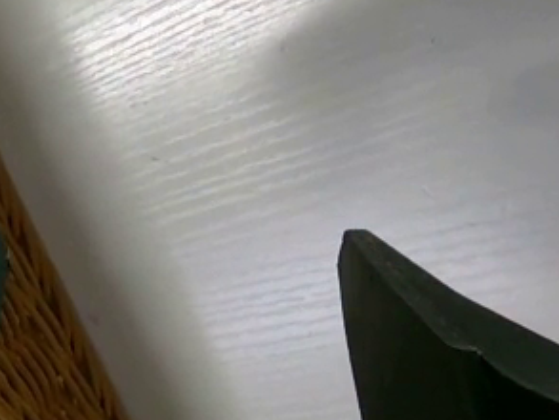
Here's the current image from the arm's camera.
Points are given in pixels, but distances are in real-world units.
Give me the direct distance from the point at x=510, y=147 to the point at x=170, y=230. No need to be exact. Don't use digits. one hundred nine millimetres
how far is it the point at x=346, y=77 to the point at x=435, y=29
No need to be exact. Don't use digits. twenty-eight millimetres
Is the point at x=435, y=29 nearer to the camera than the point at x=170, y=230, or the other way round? the point at x=435, y=29
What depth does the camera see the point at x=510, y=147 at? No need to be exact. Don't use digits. two hundred eleven millimetres
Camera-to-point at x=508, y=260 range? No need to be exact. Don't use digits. two hundred twenty-four millimetres
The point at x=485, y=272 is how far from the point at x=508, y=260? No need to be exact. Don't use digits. seven millimetres
